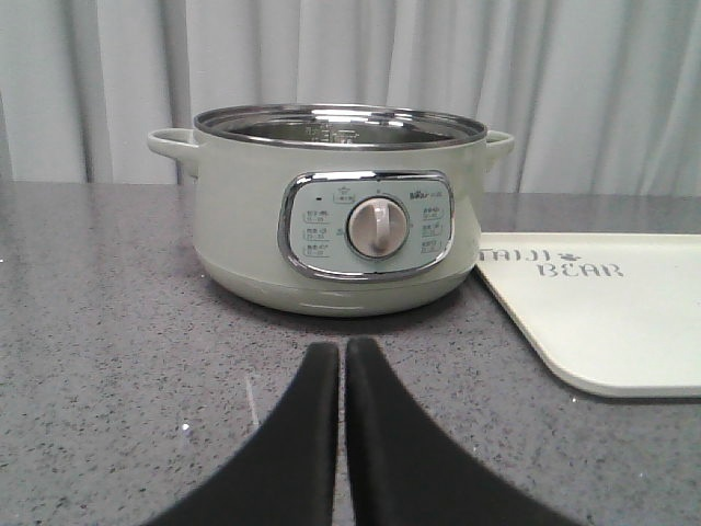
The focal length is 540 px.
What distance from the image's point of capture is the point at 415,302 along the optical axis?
1.309 ft

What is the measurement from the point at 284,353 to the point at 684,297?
34.1 cm

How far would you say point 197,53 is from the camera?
71.5cm

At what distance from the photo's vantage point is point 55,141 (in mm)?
758

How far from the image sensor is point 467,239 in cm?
41.1

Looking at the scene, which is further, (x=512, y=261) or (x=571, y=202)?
(x=571, y=202)

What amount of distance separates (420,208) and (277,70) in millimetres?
461

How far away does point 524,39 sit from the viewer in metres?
0.74

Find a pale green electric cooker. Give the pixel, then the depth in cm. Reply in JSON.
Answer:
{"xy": [338, 209], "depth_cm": 34.9}

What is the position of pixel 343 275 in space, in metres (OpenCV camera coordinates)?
(0.004, 0.024, 0.361)

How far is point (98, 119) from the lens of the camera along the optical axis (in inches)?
30.03

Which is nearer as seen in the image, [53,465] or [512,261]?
[53,465]

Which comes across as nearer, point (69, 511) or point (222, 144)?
point (69, 511)

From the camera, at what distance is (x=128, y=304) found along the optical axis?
1.401 ft

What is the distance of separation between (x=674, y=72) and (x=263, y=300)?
2.268ft

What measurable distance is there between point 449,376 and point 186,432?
16.2 cm

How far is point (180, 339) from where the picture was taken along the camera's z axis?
1.246 ft

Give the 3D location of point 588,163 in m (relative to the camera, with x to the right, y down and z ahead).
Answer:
(0.364, -0.111, 0.792)
